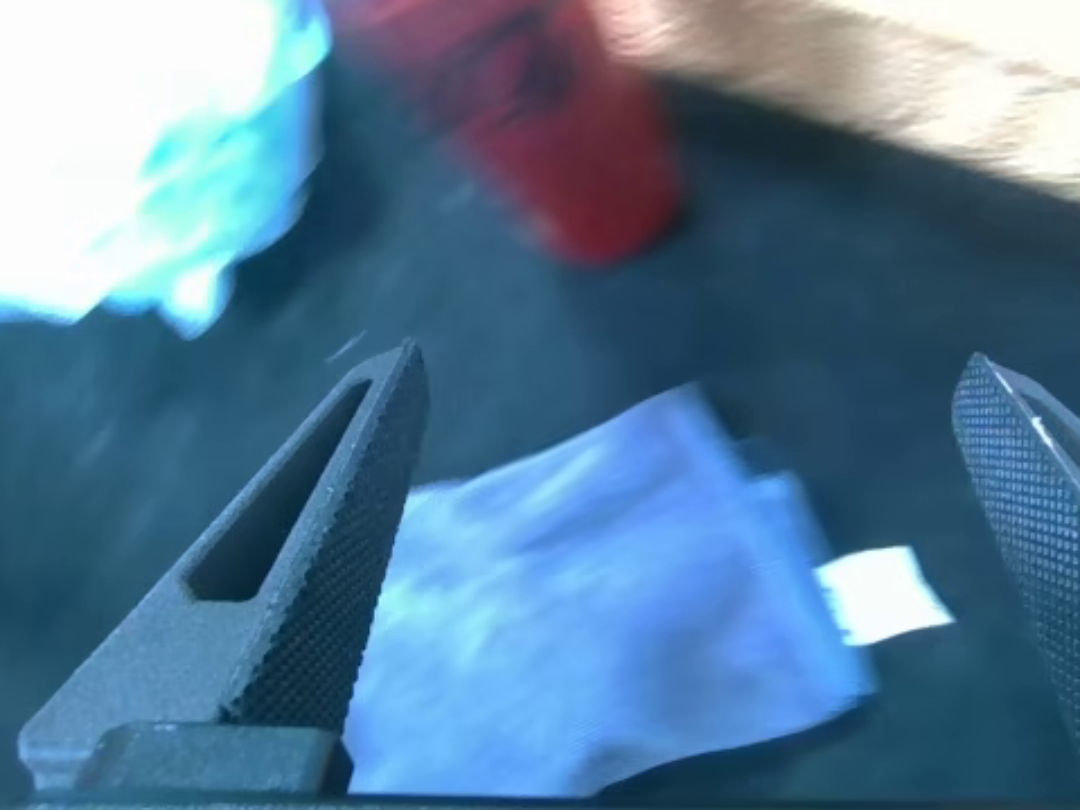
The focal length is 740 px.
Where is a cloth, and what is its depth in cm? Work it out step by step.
Position in the image: (596, 596)
Edge pixels: (551, 448), (673, 761)
Size in the image = sqrt((673 - 551)^2 + (761 - 448)^2) = 336 px
Actual size ≈ 10.3 cm
Distance = focal length * actual size / size in the image = 740 * 10.3 / 336 = 22.7 cm
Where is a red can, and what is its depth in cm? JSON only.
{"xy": [537, 134], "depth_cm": 18.0}
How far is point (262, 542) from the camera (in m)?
0.085
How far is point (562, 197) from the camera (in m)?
0.213
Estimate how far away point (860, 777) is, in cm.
21.6
